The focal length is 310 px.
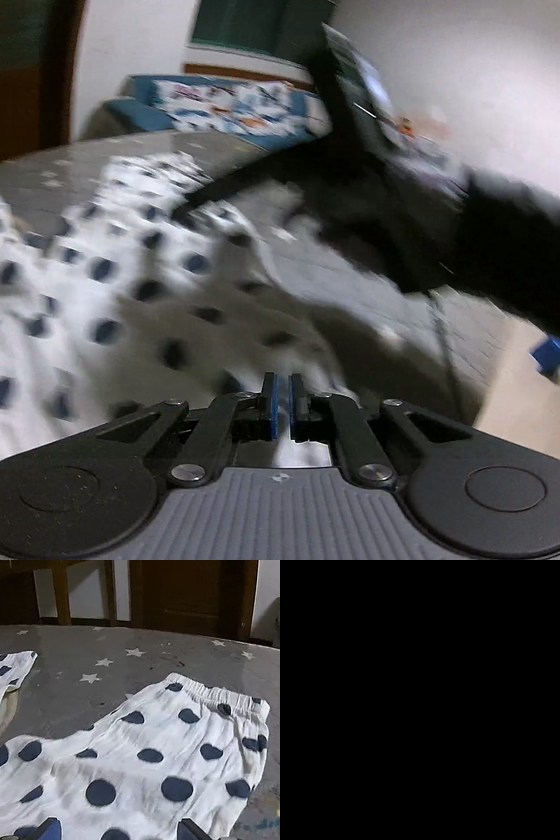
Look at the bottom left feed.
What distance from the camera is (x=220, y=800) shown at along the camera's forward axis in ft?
0.671

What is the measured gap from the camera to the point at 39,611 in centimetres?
240.6

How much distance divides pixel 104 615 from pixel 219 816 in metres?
2.244

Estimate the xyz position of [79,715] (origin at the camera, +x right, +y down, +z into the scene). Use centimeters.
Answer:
(-5.9, 1.4, 29.4)

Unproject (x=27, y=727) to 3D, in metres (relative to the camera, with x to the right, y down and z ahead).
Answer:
(-0.106, 0.024, 0.277)

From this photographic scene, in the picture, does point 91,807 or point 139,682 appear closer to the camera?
point 91,807

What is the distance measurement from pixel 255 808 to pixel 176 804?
0.058 m

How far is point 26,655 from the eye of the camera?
395mm

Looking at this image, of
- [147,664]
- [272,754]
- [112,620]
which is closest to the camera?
[272,754]

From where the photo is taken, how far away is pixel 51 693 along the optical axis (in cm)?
33.3

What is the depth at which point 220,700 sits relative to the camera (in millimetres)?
317

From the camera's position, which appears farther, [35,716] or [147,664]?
[147,664]

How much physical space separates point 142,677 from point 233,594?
80.06 inches

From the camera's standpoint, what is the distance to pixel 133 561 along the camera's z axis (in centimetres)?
202.3

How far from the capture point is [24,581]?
2.299 meters

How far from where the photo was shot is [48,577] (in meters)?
2.225

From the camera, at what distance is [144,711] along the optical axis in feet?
0.979

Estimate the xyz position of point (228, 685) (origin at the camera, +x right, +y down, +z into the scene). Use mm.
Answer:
(102, -19, 350)

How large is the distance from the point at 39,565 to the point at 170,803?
1517 mm

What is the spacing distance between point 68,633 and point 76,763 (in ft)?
1.080

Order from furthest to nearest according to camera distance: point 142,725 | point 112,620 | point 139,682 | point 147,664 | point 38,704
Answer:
point 112,620
point 147,664
point 139,682
point 38,704
point 142,725

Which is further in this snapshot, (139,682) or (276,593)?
(276,593)

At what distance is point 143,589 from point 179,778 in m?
2.131
